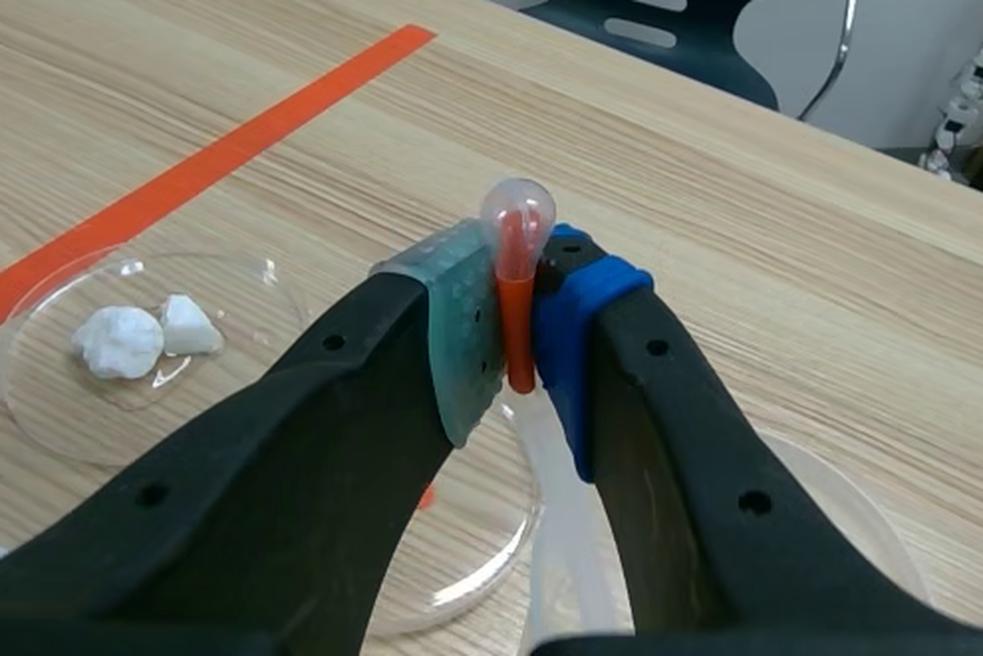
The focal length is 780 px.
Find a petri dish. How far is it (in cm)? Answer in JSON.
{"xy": [92, 420], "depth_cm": 23.4}
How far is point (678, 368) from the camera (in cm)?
8.3
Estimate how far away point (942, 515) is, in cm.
27.7
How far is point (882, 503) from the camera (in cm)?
27.5
